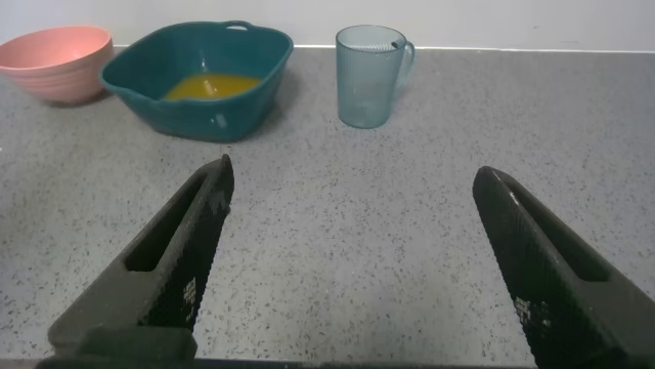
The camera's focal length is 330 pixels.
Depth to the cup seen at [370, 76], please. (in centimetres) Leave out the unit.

38.8

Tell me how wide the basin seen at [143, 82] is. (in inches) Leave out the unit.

8.3

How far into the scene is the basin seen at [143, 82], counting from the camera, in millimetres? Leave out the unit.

452

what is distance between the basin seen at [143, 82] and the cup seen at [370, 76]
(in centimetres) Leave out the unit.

30.9

